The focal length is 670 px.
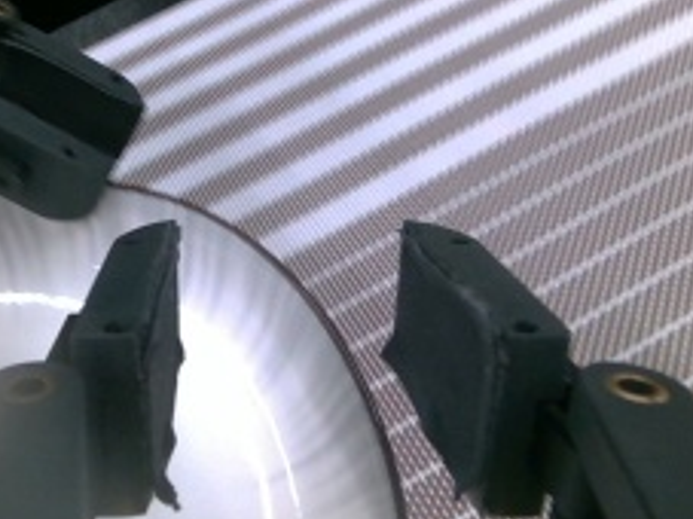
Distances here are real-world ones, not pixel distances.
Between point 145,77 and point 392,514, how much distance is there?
0.209 m

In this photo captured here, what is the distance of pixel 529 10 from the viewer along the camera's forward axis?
0.266 metres

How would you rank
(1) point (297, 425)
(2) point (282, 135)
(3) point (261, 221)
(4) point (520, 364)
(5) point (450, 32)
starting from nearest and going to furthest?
(4) point (520, 364) → (1) point (297, 425) → (3) point (261, 221) → (2) point (282, 135) → (5) point (450, 32)

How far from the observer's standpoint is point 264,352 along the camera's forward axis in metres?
0.158

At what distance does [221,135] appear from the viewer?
9.64 inches

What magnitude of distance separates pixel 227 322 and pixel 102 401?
96 mm

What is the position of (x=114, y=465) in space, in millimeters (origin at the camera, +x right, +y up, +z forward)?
(-25, -22, 68)

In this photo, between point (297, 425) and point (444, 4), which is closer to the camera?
point (297, 425)

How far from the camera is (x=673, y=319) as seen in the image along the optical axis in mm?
191

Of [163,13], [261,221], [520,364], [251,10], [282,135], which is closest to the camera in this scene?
[520,364]

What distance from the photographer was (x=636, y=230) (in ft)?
0.679

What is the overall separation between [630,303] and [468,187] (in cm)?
5.7

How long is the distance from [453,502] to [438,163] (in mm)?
108

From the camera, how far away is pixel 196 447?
16.6cm

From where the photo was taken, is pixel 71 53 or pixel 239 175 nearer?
pixel 71 53

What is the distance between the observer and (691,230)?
0.205 meters

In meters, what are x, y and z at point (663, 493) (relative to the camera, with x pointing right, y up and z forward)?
(0.024, -0.018, 0.057)

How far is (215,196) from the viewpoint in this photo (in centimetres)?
22.9

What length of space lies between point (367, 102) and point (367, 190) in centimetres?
4.2

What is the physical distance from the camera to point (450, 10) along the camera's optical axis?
0.270 m

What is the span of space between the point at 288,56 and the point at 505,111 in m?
0.088

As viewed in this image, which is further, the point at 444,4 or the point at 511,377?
the point at 444,4

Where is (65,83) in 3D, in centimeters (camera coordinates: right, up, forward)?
(-7.4, 4.6, 16.4)
